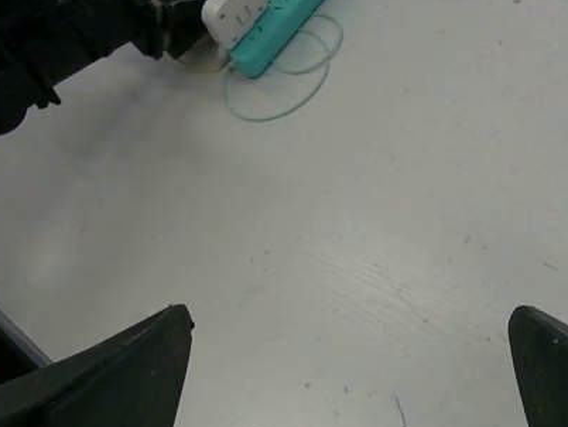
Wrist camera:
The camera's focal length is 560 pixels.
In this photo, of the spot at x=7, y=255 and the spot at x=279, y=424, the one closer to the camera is the spot at x=279, y=424.
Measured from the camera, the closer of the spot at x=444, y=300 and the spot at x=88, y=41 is the spot at x=444, y=300.
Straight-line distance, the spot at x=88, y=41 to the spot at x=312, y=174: 0.230 meters.
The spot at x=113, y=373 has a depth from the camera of 0.106 meters.
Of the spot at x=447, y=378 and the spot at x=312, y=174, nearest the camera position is the spot at x=447, y=378.
